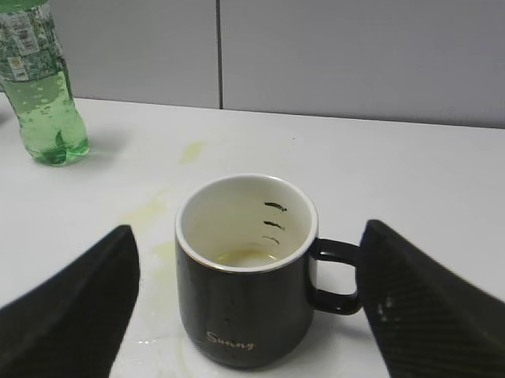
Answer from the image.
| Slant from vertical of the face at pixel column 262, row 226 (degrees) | 1 |
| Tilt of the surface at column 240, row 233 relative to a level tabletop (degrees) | 89 |
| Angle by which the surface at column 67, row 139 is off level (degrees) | 87 |
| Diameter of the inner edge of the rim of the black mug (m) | 0.08 |
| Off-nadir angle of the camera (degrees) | 50 |
